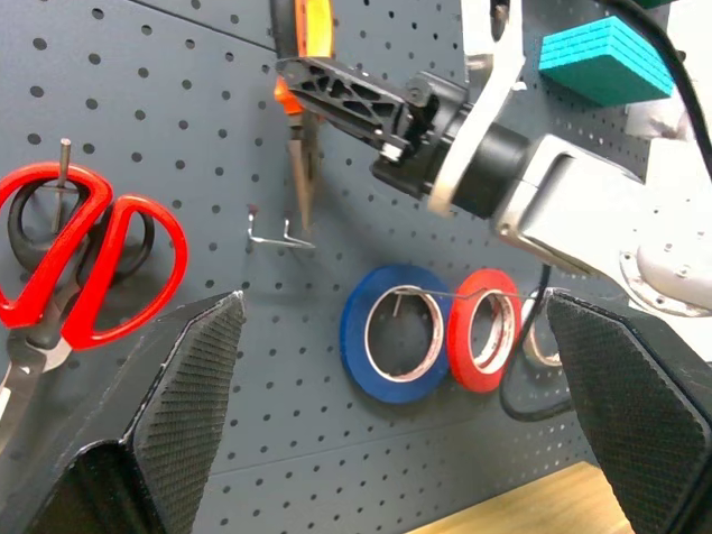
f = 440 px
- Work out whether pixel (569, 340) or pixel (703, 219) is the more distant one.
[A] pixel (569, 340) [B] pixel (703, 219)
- B
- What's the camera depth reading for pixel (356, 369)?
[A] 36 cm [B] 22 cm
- A
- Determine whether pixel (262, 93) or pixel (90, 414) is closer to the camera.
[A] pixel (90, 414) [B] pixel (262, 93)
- A
